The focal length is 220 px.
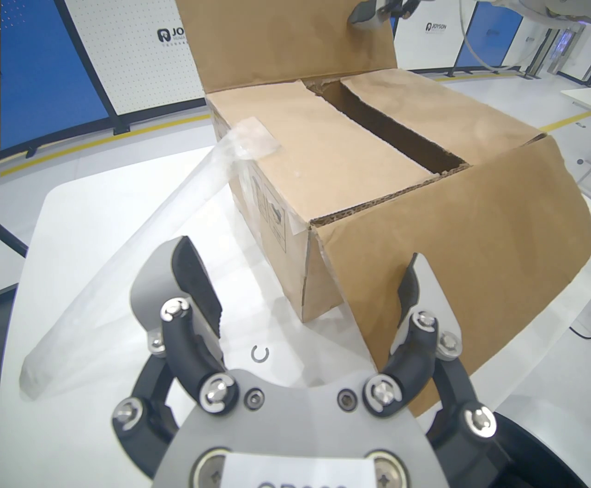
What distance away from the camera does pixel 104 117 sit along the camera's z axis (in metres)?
1.762

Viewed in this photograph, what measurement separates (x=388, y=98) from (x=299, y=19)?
0.147m

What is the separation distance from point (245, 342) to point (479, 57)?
5158 millimetres

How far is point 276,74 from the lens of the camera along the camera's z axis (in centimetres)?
27.4

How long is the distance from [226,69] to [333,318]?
31.7cm

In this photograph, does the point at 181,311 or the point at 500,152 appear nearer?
the point at 181,311

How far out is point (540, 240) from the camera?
0.547ft

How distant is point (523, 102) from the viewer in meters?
2.779

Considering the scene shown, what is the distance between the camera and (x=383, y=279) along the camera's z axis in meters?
0.124

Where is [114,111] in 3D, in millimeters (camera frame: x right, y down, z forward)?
(-1596, -1138, 1772)

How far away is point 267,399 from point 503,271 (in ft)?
0.594

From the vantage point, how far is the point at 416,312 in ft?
0.272

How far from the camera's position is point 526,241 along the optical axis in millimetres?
160

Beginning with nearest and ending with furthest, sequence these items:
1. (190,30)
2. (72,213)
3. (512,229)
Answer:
(512,229) → (190,30) → (72,213)

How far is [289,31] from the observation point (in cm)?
25.8

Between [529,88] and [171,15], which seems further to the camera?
[529,88]

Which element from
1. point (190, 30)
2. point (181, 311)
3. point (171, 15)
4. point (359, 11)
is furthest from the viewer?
point (171, 15)

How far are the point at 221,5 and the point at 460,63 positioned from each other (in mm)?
4651

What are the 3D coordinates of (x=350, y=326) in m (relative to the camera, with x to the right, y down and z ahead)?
(0.058, 0.094, 0.251)

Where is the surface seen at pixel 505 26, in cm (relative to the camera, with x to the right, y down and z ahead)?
(319.6, -340.2, 287.8)

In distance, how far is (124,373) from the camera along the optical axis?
0.215m

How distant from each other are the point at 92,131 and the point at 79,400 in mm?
2512

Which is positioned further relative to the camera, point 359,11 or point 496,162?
point 359,11
